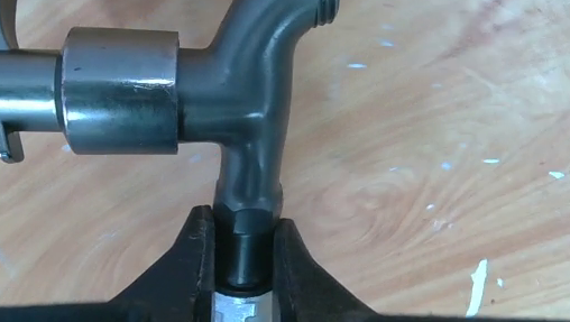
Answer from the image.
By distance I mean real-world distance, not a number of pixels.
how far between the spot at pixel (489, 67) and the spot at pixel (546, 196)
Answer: Approximately 5.0 cm
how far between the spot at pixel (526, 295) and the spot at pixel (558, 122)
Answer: Approximately 6.8 cm
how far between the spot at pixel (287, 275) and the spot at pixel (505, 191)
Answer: Approximately 10.2 cm
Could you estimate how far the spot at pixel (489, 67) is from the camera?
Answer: Approximately 15.0 cm
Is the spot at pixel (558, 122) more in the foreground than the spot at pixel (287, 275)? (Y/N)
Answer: N
